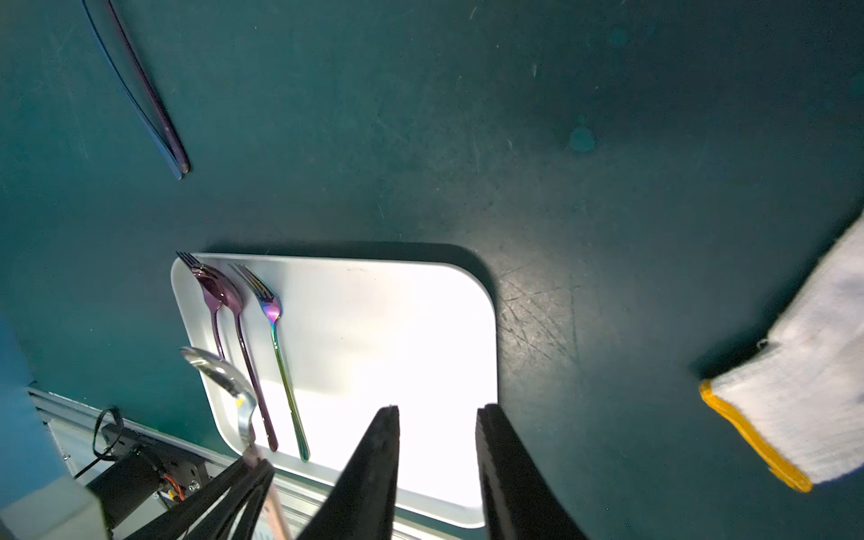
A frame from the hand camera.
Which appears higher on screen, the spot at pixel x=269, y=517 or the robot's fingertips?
The robot's fingertips
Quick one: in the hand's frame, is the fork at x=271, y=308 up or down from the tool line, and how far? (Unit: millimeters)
Down: 65 millimeters
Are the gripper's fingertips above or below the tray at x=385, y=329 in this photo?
Below
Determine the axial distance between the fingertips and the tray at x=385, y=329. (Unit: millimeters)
Approximately 130 millimeters
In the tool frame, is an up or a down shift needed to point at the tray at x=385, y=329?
Down
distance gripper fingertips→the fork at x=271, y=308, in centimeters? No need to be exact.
Approximately 22 centimeters
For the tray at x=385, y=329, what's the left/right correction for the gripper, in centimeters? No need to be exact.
Left: 4 centimeters
